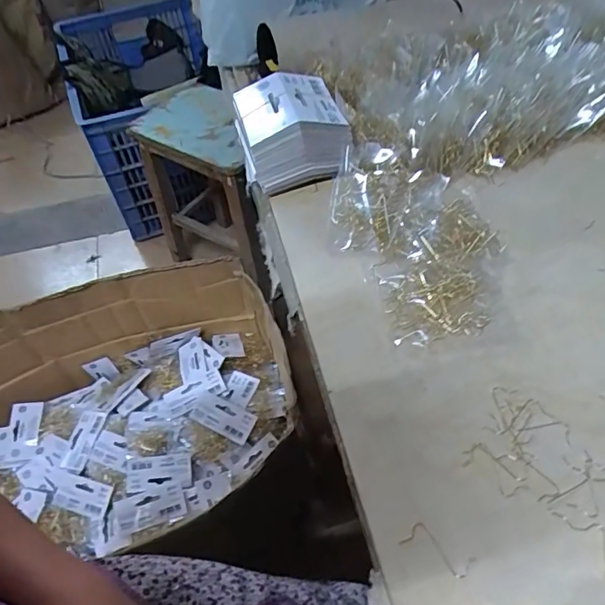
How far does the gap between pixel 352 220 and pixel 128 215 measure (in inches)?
48.01

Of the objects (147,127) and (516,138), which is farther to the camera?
(147,127)

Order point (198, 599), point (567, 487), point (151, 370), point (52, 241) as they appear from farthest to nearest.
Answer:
point (52, 241)
point (151, 370)
point (198, 599)
point (567, 487)

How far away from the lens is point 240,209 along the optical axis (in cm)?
109.3

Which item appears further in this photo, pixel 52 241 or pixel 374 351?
pixel 52 241

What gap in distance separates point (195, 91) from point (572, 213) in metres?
1.01

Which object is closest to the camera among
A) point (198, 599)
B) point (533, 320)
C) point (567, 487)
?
point (567, 487)

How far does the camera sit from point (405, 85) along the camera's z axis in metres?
0.51

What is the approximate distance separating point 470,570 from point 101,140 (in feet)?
4.38

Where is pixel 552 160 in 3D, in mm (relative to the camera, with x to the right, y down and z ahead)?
(255, -145, 499)

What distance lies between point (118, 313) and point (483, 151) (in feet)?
2.15

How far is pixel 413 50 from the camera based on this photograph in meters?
0.53

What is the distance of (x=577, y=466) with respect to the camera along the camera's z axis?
0.997 ft

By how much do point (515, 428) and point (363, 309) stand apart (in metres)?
0.14

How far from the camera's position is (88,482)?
76.9cm

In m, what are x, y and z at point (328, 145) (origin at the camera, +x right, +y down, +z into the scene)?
(0.025, -0.148, 0.462)

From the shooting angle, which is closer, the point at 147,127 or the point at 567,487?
the point at 567,487

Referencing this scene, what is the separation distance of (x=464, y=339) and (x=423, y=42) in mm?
365

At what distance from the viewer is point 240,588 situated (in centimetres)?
45.0

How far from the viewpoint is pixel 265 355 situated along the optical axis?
905mm

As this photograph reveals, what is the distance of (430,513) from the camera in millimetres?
291

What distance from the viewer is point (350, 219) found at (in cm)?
44.5

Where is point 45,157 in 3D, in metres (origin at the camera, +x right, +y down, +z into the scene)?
(-1.029, -0.581, 1.957)
